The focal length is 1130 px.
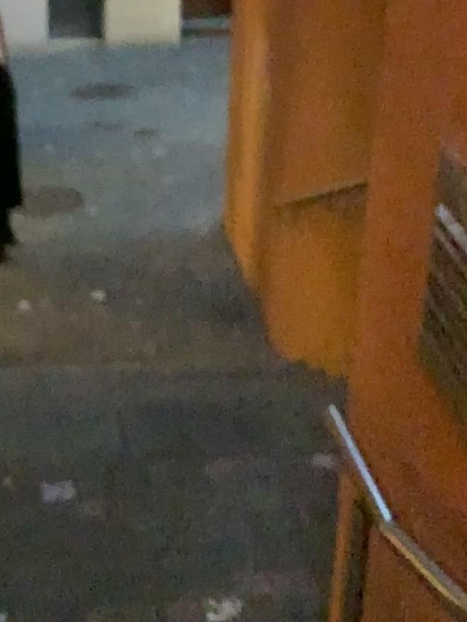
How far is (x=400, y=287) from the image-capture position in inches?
84.3

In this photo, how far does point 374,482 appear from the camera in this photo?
232 centimetres

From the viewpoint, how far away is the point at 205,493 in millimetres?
3537

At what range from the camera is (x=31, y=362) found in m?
4.33

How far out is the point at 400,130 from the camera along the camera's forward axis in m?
2.07

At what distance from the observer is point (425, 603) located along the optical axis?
200cm

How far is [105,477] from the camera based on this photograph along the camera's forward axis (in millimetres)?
3594

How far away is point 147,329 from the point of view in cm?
463
